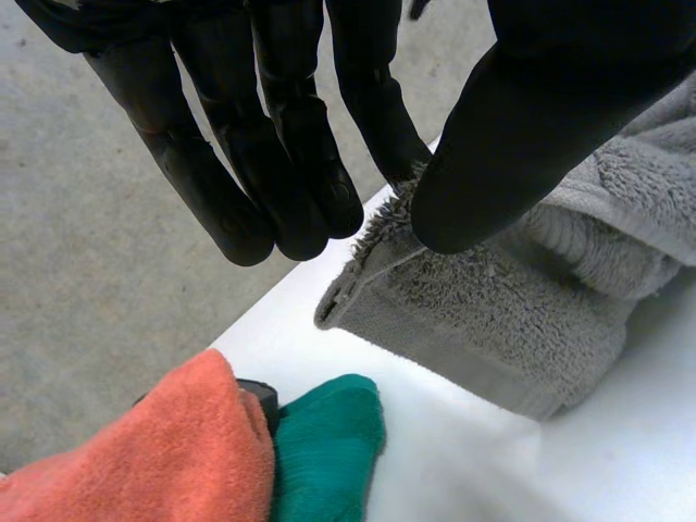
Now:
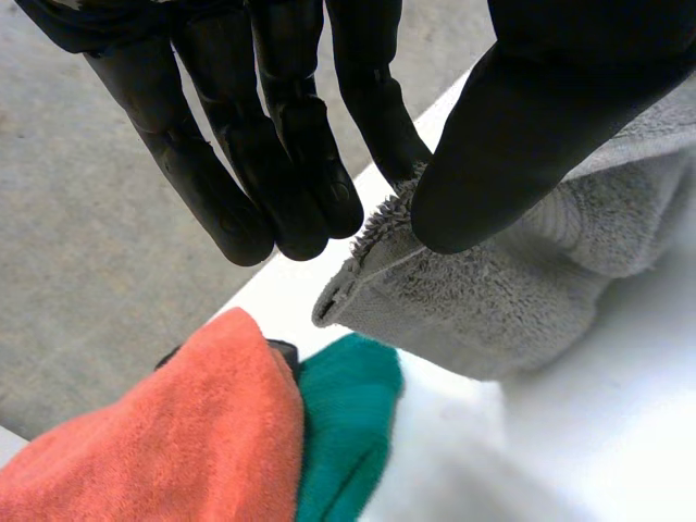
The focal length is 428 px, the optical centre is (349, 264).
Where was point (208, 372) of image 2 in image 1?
[172, 421]
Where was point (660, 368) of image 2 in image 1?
[661, 441]
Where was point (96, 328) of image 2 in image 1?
[85, 359]
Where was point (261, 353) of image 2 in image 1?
[230, 402]
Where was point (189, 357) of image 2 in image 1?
[154, 403]
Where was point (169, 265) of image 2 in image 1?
[162, 296]
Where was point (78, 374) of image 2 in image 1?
[64, 406]
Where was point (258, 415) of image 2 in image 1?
[220, 472]
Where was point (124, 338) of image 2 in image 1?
[113, 370]
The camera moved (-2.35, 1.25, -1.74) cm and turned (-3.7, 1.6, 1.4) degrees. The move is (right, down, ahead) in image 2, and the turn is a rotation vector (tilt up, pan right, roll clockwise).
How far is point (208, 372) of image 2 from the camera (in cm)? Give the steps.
In image 1: (172, 421)
Lens distortion: small
Corrected for the turn = (172, 421) rotated by (3.7, -1.6, -1.4) degrees = (165, 396)
Shift in x = 165 - 208 = -43 px
Pixels from centre = 165 - 349 = -184 px
Depth = (focal length * move right - pixels from centre * move ahead) / shift = (428 * (-2.35) - (-184) * (-1.74)) / (-43) = (-1005.8 - 320.16) / (-43) = -1325.96 / (-43) = 30.8 cm
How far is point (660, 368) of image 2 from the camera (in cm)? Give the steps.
In image 1: (661, 441)
Lens distortion: small
Corrected for the turn = (661, 441) rotated by (3.7, -1.6, -1.4) degrees = (640, 399)
Shift in y = 399 - 368 = 31 px
Pixels from centre = 399 - 264 = 135 px
Depth = (focal length * move down - pixels from centre * move ahead) / shift = (428 * 1.25 - 135 * (-1.74)) / 31 = (535 - (-234.9)) / 31 = 769.9 / 31 = 24.8 cm
